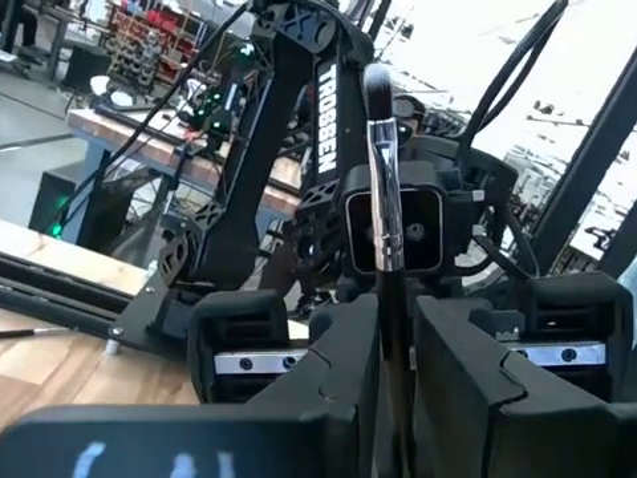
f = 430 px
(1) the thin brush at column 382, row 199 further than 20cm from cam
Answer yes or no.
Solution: no
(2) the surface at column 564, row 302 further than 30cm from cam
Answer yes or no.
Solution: no
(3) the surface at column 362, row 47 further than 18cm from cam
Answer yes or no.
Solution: yes
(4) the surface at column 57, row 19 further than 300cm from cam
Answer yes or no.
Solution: yes
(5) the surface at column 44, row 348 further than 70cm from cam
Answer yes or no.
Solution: no
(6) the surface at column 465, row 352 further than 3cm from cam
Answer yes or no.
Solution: yes
